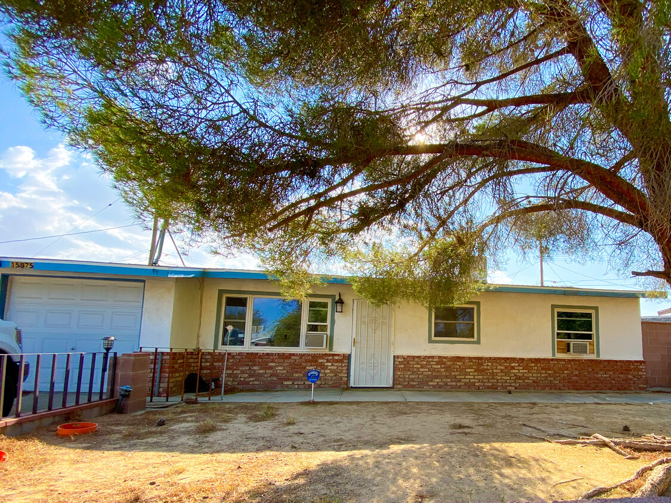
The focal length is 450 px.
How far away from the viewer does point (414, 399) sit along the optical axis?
988 cm

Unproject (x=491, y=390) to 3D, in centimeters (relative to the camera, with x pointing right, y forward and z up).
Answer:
(394, 1147, -351)

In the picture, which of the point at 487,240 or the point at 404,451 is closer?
the point at 404,451

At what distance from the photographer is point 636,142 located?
13.3 ft

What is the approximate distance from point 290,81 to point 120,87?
70.2 inches

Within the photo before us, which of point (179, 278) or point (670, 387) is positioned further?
point (670, 387)

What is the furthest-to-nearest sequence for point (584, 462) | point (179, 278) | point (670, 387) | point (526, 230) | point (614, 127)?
point (670, 387) → point (179, 278) → point (526, 230) → point (584, 462) → point (614, 127)

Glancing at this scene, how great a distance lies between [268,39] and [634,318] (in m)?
12.5

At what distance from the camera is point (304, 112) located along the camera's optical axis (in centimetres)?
470

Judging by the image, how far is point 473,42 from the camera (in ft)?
16.4

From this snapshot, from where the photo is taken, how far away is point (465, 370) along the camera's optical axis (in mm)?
11617

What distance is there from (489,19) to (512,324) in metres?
8.95

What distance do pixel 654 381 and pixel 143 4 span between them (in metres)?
14.7

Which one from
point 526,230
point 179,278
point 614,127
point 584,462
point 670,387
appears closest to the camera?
point 614,127

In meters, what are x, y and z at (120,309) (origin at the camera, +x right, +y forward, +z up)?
(-4.69, 9.94, -1.27)

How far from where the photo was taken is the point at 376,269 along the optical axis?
8.29 m

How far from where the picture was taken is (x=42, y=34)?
3.61 meters

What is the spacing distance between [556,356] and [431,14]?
1021 centimetres

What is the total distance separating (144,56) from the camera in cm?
381

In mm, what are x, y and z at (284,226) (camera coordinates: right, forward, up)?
(-625, 5543, 302)

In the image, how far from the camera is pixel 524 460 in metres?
5.19

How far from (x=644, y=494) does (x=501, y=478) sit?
120 centimetres

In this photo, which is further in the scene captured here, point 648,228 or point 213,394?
point 213,394
